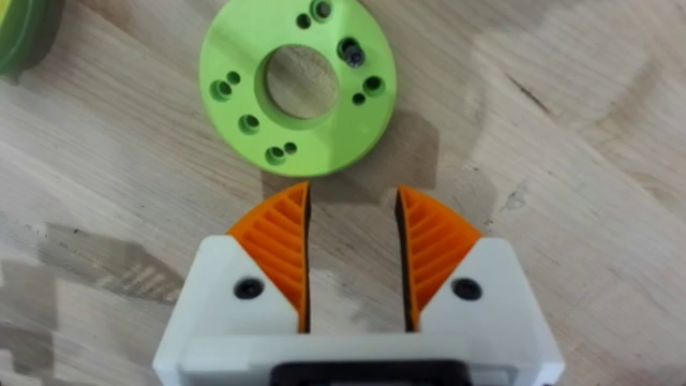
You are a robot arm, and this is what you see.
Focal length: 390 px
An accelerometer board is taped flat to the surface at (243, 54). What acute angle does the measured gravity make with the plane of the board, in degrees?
Roughly 88 deg
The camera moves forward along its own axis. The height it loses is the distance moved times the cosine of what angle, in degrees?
Roughly 26 deg
